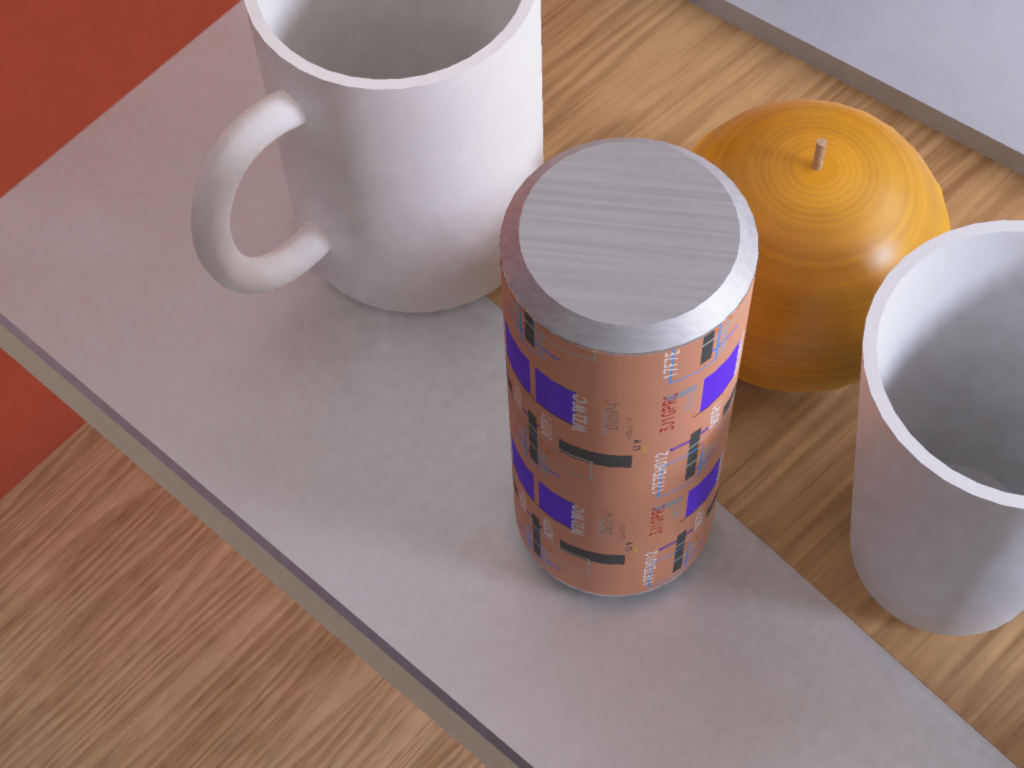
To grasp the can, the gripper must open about 5.2 cm.
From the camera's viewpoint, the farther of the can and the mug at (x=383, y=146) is the mug.
